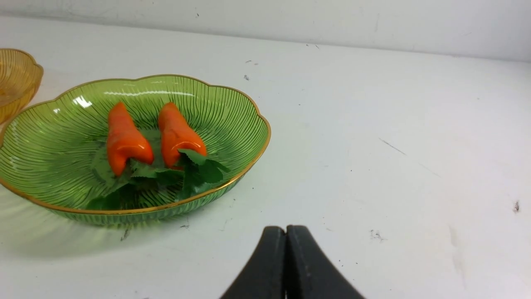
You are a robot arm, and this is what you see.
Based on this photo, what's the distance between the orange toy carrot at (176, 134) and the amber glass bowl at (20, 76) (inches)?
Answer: 10.7 inches
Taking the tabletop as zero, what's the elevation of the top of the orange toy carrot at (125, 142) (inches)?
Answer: 1.7 inches
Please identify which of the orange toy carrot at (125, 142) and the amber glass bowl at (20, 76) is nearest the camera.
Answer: the orange toy carrot
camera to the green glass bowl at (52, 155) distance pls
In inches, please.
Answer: 14.7 inches
